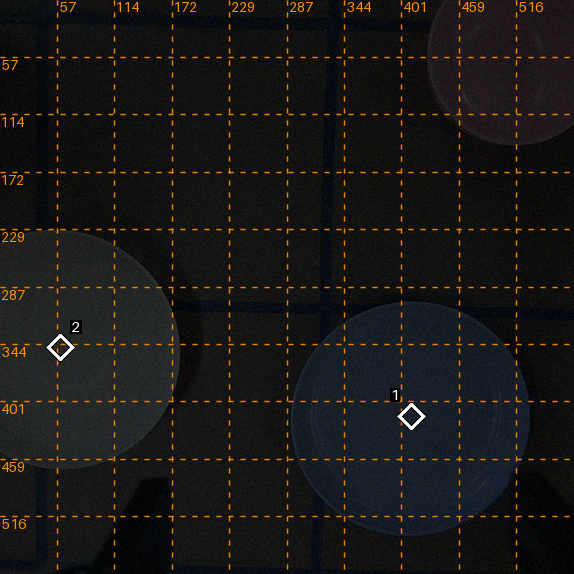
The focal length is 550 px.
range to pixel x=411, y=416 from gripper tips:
34.5 cm
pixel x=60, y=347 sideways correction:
left 21.9 cm
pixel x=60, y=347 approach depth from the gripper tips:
32.3 cm
